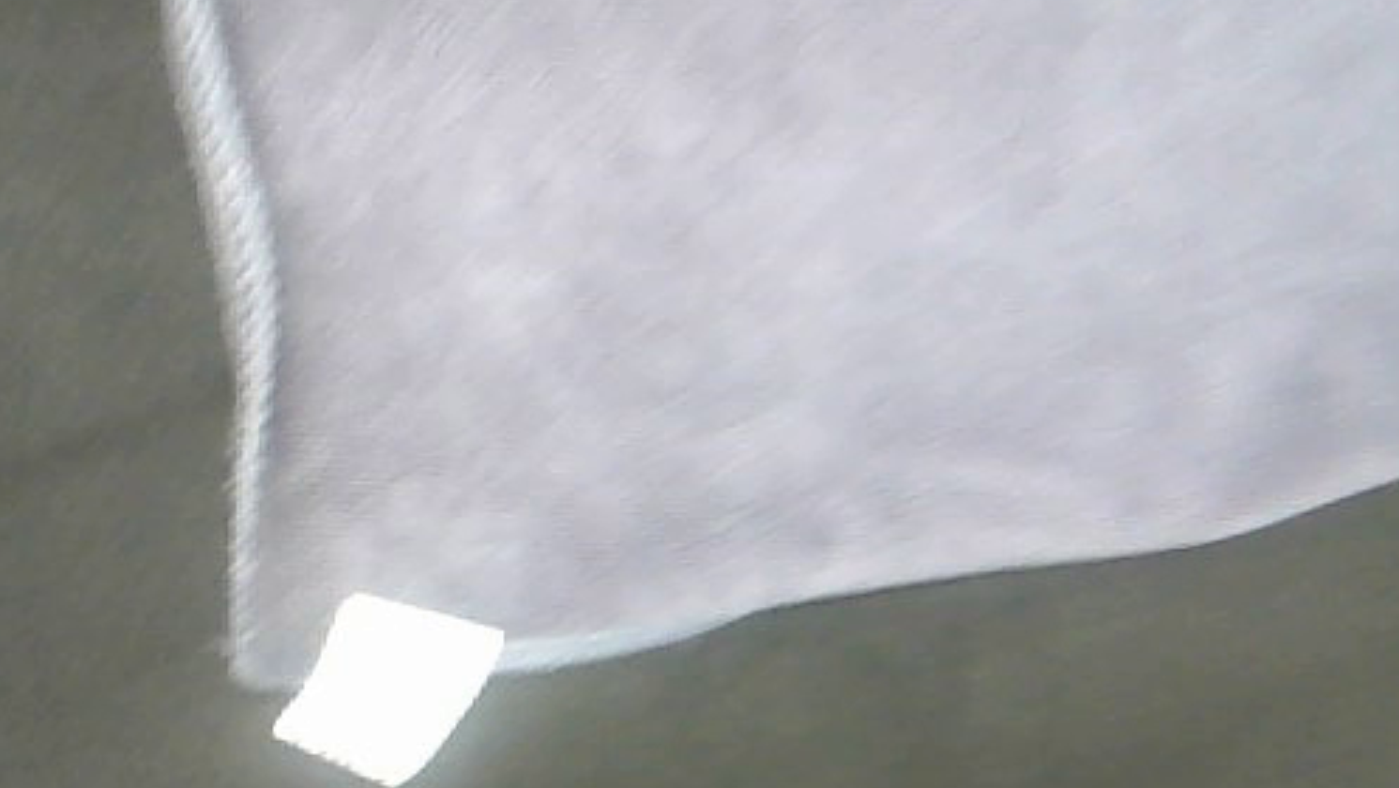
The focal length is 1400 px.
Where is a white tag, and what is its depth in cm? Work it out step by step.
Pixel: (398, 674)
Edges: (344, 767), (430, 612)
Size in the image = sqrt((430 - 344)^2 + (767 - 612)^2) = 177 px
Real size: about 2.8 cm
Depth = focal length * real size / size in the image = 1400 * 2.8 / 177 = 22.1 cm
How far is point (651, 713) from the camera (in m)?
0.24
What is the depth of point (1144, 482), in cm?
28.5
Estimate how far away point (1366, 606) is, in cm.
31.1
